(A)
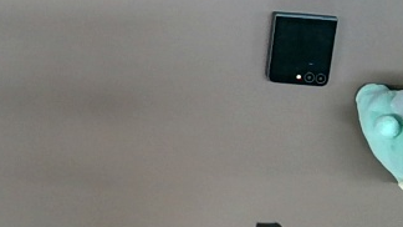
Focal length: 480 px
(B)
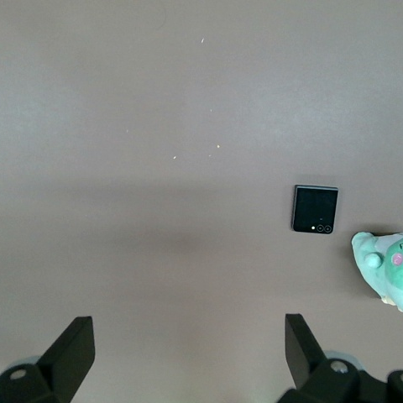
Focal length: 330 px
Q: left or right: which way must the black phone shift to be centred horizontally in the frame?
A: left
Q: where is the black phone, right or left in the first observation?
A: right
